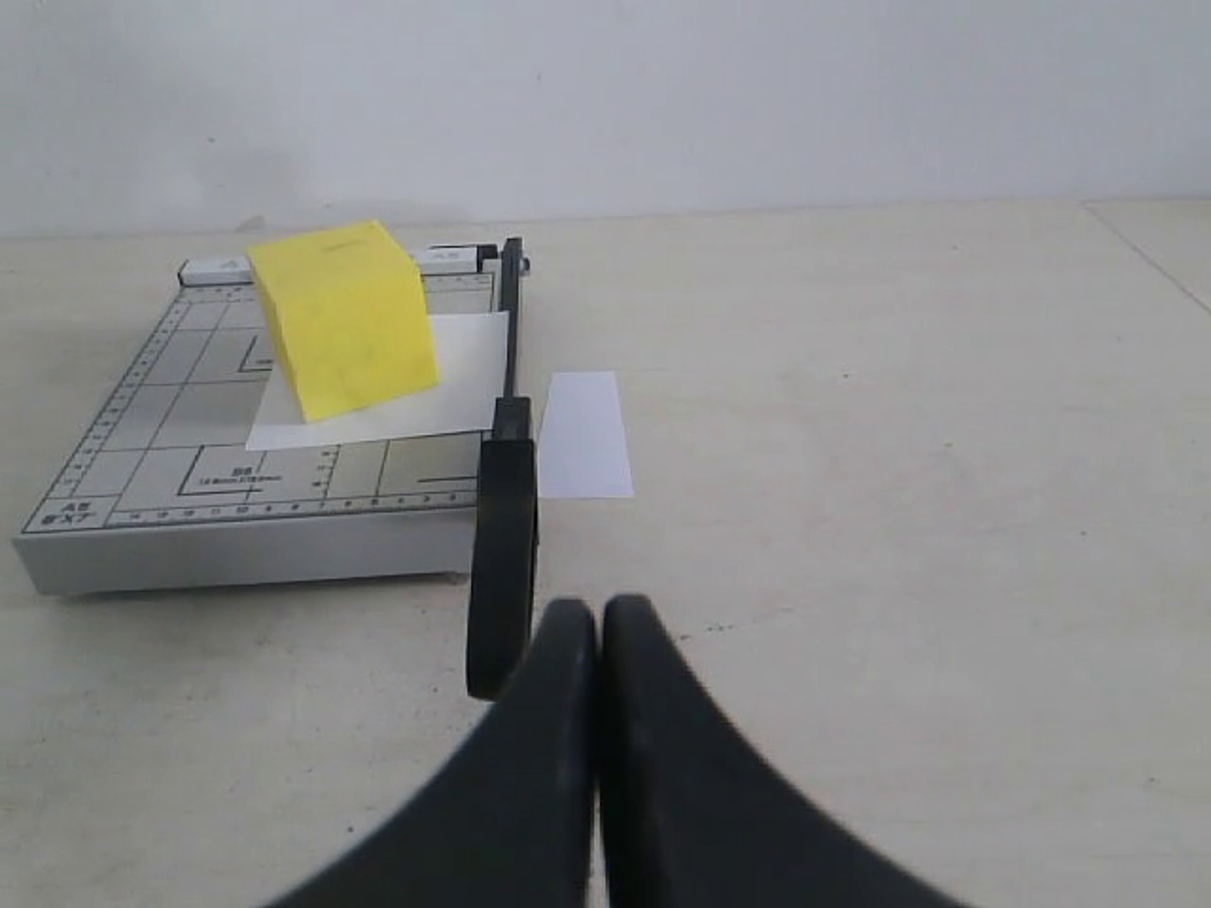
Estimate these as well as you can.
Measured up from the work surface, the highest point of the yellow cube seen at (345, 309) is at 0.099 m.
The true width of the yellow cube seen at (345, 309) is 0.065 m.
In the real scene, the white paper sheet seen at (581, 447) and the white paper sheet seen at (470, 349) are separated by 0.073 m, point to point.
